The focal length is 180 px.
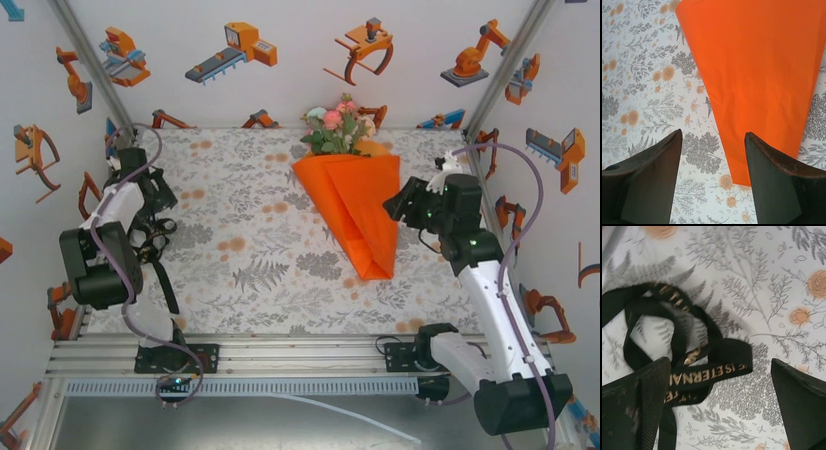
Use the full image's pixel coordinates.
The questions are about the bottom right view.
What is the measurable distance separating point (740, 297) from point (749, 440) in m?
0.198

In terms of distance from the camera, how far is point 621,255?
18.7 centimetres

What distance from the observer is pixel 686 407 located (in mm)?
240

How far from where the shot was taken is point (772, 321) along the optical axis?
0.202 metres

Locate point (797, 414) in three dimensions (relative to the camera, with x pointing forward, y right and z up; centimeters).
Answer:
(9.5, 4.4, -4.0)

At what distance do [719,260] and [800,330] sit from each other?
11.7 centimetres

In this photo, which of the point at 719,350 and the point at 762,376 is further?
the point at 762,376

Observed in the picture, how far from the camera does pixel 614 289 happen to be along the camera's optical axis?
188mm

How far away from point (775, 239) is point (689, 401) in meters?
0.201

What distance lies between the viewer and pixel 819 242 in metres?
0.177

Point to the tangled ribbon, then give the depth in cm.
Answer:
(724, 365), 20.6 cm

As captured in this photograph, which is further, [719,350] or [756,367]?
[756,367]

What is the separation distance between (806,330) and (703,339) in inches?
4.66

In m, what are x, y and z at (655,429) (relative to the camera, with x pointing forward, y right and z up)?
(0.118, -0.037, -0.059)

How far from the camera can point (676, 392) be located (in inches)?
8.18

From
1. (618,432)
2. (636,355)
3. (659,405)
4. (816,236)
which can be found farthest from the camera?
(636,355)

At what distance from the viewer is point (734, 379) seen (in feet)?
0.738

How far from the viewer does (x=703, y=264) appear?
18.7 cm
